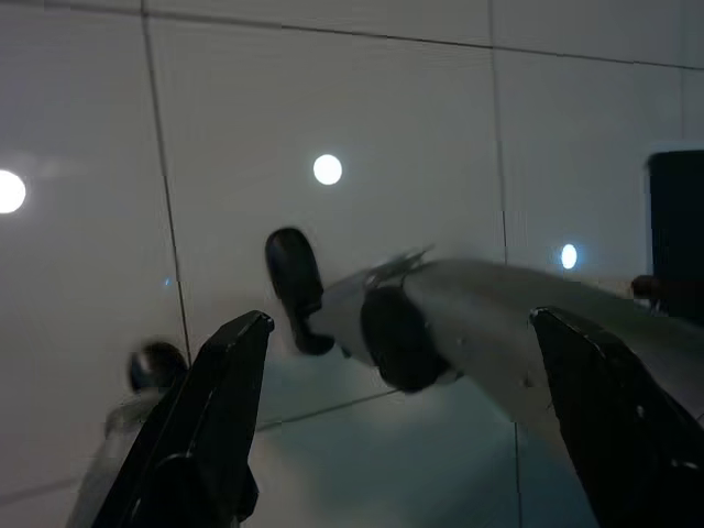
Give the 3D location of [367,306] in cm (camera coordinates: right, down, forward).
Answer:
(1.0, 3.5, 36.7)

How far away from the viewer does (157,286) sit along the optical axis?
1.919ft

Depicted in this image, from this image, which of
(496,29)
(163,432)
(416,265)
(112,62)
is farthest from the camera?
(496,29)

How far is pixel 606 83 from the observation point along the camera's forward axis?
0.920m

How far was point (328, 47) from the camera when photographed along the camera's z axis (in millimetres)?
661

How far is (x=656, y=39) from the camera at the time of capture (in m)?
0.967

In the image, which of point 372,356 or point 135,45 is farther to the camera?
point 135,45

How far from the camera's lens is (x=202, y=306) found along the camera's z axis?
0.615 meters

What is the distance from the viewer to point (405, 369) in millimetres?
342

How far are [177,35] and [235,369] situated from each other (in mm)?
621

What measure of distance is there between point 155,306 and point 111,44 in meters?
0.330

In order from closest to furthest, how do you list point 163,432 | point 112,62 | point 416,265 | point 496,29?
point 163,432 < point 416,265 < point 112,62 < point 496,29

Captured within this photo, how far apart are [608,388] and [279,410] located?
64.4cm

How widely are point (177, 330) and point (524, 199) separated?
0.650 meters

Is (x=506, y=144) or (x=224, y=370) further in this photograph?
(x=506, y=144)

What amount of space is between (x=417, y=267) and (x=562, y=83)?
2.347 ft

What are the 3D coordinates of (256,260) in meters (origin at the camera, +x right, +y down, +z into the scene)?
(-0.141, -0.004, 0.640)

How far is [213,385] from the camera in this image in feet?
0.259

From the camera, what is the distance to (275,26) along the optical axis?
62.8cm

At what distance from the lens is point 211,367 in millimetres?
83

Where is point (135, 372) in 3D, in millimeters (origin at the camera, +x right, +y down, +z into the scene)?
(-277, 138, 564)

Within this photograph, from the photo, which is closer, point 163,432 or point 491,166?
point 163,432
